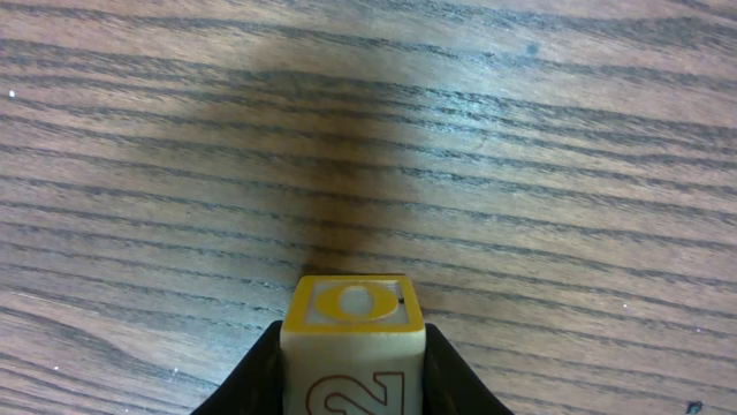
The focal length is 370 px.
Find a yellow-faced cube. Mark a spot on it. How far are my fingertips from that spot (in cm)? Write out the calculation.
Where the fingertips would meet: pixel (364, 343), depth ≈ 9.5 cm
Yellow-faced cube: pixel (351, 340), depth ≈ 7.5 cm
Ahead = object depth - fingertip depth = 7.5 - 9.5 = -2.0 cm
Right of the fingertips ≈ -0.2 cm
Down from the fingertips ≈ -0.8 cm
Total distance = sqrt(ahead^2 + right^2 + down^2) = sqrt((-2.0)^2 + (-0.2)^2 + (-0.8)^2) = 2.2 cm
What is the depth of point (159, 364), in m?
0.109
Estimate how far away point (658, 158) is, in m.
0.101
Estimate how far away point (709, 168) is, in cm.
10.2
